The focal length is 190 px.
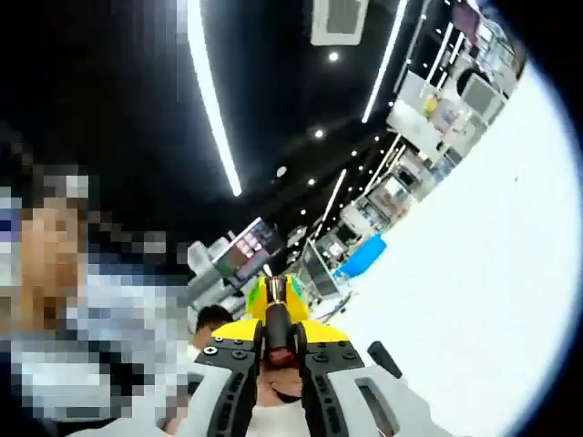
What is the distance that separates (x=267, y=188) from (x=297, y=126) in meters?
1.430

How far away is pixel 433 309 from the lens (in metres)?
0.178

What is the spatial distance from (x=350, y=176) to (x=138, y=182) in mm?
5033

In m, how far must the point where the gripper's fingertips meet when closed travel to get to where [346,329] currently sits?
0.351

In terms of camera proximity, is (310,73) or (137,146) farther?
(310,73)

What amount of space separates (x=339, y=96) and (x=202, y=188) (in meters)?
3.018

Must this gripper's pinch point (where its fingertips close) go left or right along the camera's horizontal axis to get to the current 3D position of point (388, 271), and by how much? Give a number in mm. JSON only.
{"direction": "right", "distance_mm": 313}

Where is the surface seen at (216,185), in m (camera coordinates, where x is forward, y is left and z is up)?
(2.992, 1.130, 0.723)

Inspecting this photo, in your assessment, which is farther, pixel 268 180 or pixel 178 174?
pixel 268 180

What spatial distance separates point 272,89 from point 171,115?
142.2 centimetres

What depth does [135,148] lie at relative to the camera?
5.350ft

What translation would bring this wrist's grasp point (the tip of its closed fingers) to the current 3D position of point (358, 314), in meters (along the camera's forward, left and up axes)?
(0.297, -0.175, -0.161)

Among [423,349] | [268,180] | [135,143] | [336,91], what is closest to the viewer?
[423,349]

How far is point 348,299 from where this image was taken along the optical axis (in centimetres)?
62.5

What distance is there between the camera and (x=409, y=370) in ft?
0.401

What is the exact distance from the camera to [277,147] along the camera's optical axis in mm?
3207

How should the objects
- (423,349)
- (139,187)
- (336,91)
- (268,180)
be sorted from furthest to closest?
(268,180) > (336,91) > (139,187) > (423,349)

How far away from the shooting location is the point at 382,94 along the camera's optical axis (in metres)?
3.403

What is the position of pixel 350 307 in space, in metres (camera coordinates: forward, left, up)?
(0.543, -0.206, -0.246)

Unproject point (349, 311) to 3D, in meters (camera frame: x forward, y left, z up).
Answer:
(0.508, -0.191, -0.245)

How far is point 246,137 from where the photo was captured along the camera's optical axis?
2.648 meters

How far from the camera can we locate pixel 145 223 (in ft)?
8.285

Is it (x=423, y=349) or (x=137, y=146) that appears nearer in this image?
(x=423, y=349)

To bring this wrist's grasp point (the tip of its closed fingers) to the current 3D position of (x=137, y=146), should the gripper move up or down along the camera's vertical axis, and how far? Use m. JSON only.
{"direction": "up", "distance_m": 1.037}

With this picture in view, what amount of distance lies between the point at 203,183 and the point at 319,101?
96.07 inches

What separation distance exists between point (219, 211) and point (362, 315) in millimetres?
3482

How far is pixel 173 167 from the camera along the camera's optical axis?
7.270 feet
